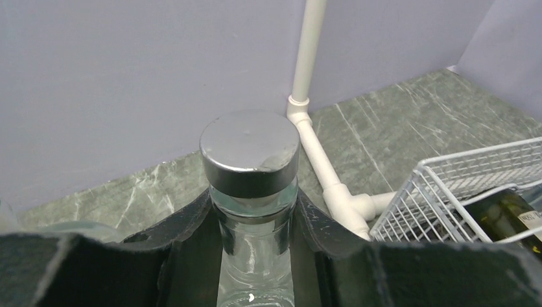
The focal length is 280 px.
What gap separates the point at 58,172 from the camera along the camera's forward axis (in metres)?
0.339

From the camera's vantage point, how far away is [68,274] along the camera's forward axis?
3.4 centimetres

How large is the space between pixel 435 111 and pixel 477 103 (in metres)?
0.105

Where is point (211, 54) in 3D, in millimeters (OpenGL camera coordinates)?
(-74, 122, -343)

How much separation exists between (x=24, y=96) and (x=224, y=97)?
21.6cm

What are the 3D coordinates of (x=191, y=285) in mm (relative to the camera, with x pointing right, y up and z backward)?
(-21, -36, -75)

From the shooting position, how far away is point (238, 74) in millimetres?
383

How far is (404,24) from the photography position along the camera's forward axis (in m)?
0.484

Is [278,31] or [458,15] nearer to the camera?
[278,31]

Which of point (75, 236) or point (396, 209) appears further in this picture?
point (396, 209)

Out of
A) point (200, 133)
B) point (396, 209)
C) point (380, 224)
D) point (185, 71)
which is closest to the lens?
point (396, 209)

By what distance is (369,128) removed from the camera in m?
0.484

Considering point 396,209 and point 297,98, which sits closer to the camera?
point 396,209

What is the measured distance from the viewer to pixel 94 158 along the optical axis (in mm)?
352

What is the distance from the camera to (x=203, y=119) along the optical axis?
0.400 m

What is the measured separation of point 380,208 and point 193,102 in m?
0.277

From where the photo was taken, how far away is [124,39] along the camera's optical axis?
28.6 centimetres

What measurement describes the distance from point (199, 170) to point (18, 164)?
0.203 metres

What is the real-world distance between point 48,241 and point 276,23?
37.4cm

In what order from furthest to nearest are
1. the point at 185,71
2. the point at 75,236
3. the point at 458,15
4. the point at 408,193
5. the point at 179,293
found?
the point at 458,15
the point at 185,71
the point at 408,193
the point at 179,293
the point at 75,236

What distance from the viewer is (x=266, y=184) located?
8.5 centimetres

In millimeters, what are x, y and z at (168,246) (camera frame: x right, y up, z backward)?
(-24, -21, -64)

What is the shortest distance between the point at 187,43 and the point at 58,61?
0.128m
